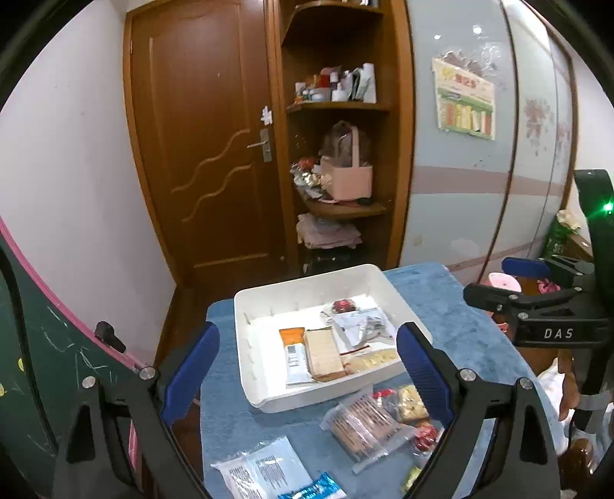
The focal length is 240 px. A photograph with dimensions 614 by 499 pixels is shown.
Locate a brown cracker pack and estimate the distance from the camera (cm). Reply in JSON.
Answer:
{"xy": [361, 426], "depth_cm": 28.5}

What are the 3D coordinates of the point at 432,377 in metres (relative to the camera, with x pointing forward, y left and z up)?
(0.069, -0.046, -0.042)

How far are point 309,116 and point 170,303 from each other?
1436 mm

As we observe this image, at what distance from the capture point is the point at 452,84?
0.592m

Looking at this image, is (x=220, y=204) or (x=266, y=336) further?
(x=220, y=204)

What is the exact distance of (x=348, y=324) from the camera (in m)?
0.467

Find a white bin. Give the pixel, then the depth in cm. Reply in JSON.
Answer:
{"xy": [253, 303], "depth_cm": 51.9}

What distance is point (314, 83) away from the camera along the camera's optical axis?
83.1cm

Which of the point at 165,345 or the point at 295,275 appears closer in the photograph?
the point at 165,345

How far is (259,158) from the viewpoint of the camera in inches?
45.45

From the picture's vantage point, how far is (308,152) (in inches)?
45.84

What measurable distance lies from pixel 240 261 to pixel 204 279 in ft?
0.937

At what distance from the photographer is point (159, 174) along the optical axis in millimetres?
1056

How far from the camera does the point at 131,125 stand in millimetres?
860

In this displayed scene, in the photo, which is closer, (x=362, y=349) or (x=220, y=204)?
(x=362, y=349)

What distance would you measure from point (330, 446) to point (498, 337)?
43.6 centimetres

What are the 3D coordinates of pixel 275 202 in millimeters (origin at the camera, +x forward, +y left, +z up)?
(1311, 170, 327)

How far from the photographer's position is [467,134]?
713 mm

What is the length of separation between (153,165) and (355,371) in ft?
4.323
